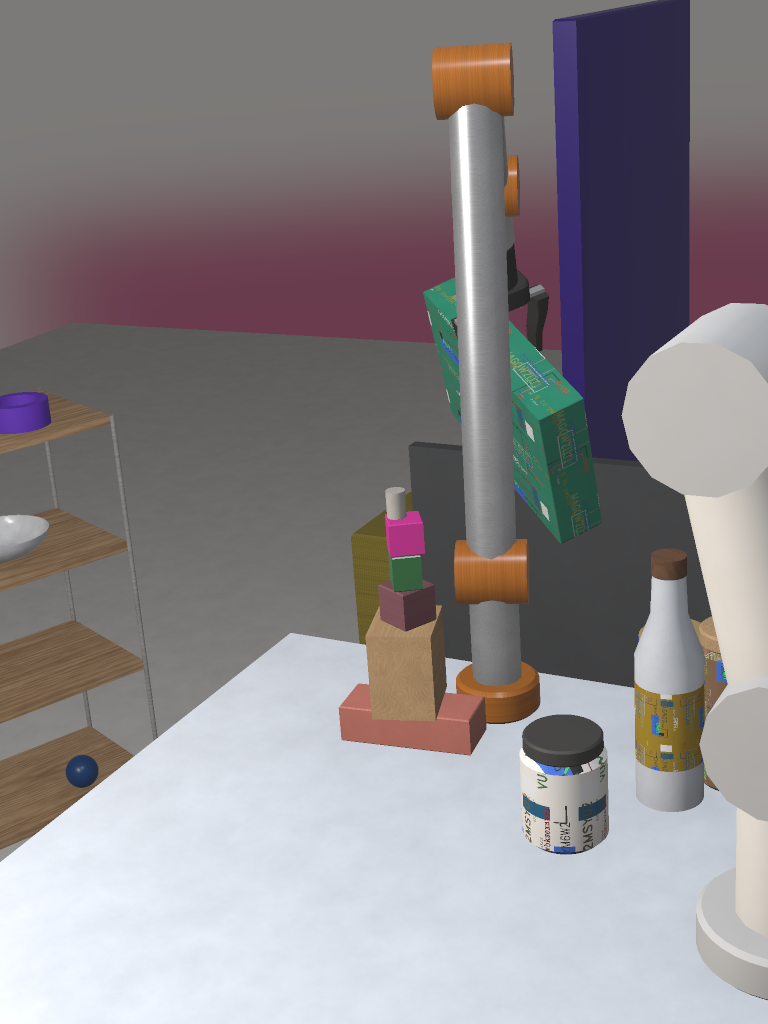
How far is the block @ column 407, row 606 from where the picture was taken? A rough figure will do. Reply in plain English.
The camera sees the block @ column 407, row 606 at a depth of 1.4 metres.

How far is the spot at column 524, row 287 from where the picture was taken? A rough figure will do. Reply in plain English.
The camera sees the spot at column 524, row 287 at a depth of 1.7 metres.

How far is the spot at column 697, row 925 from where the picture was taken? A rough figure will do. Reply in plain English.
The camera sees the spot at column 697, row 925 at a depth of 1.1 metres.

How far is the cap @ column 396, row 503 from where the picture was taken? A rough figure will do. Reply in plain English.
The camera sees the cap @ column 396, row 503 at a depth of 1.4 metres.

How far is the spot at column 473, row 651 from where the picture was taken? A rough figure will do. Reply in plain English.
The camera sees the spot at column 473, row 651 at a depth of 1.5 metres.

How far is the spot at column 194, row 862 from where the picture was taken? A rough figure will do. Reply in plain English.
The camera sees the spot at column 194, row 862 at a depth of 1.3 metres.

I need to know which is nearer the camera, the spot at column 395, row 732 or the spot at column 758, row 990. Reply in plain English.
Between the spot at column 395, row 732 and the spot at column 758, row 990, the one more in the foreground is the spot at column 758, row 990.

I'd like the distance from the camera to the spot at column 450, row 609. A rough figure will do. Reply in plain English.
The range from the camera to the spot at column 450, row 609 is 2.0 metres.

